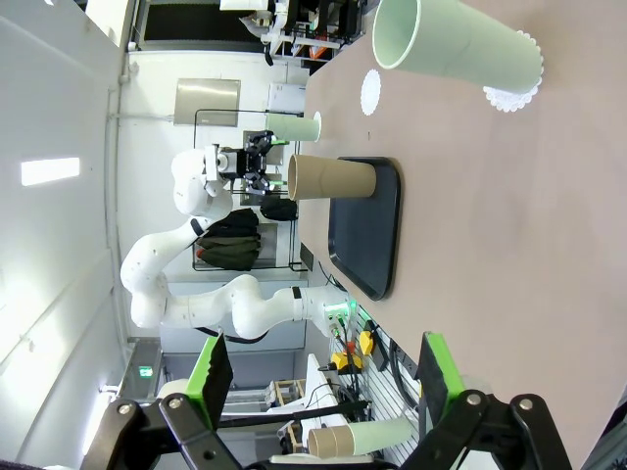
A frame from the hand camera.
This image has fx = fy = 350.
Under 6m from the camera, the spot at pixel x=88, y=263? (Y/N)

Y.

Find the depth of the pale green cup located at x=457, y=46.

About 0.24m.

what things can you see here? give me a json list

["robot arm", "gripper fingers", "cups", "tray", "coasters", "table", "hanging clothes", "ceiling light", "exit sign"]

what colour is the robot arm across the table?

the robot arm is white.

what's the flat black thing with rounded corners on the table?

a tray

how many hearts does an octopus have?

three

